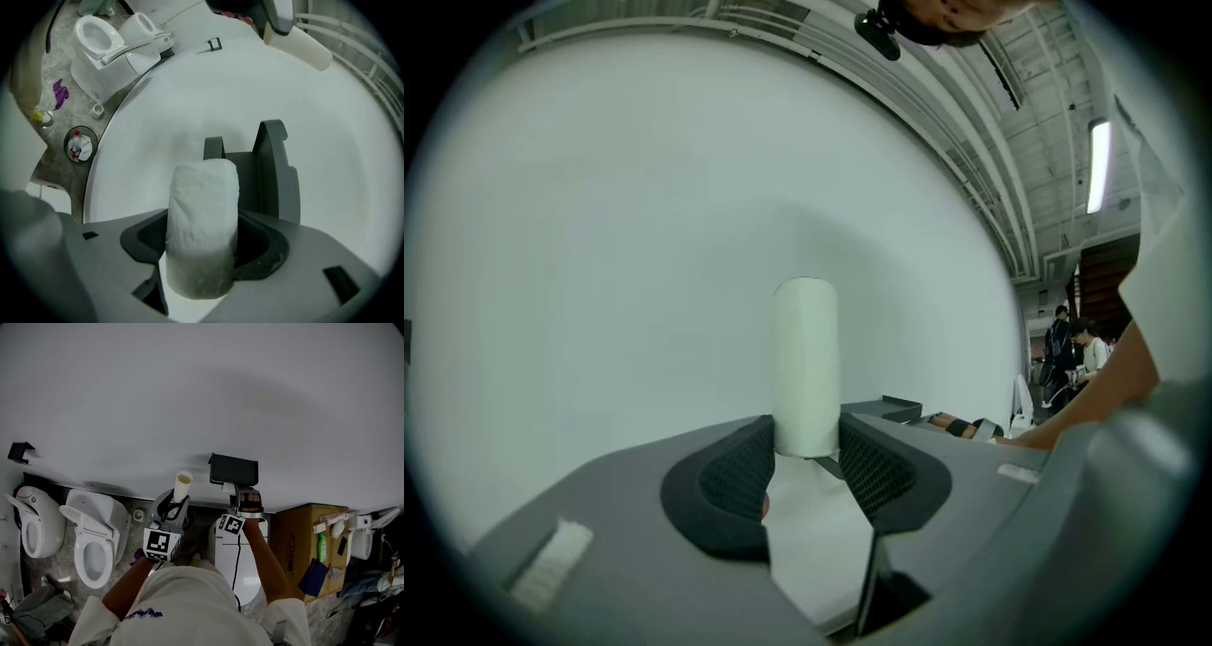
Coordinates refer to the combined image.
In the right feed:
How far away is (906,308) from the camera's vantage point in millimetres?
414

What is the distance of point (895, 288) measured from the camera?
0.405 metres

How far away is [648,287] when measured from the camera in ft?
0.626

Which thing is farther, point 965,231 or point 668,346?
point 965,231

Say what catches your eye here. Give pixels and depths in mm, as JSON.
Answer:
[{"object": "empty tube", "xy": [805, 360], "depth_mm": 103}]

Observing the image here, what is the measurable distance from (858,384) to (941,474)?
0.294m

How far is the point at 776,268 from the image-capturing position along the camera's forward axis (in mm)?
274

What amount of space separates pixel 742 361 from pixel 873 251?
33.8 centimetres

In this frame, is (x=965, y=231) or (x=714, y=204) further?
(x=965, y=231)

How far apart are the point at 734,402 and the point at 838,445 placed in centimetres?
17.3

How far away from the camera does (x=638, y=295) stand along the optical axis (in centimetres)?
18.5

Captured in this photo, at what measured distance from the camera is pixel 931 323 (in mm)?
468

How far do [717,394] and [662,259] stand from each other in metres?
0.186

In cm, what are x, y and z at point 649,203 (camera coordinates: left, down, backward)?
(22.1, -16.5, -19.4)

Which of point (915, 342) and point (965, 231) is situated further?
point (965, 231)

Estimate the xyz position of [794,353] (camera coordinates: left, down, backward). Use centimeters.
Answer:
(0.7, 1.8, -10.4)

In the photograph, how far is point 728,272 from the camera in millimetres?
240

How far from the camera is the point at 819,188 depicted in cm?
34.1
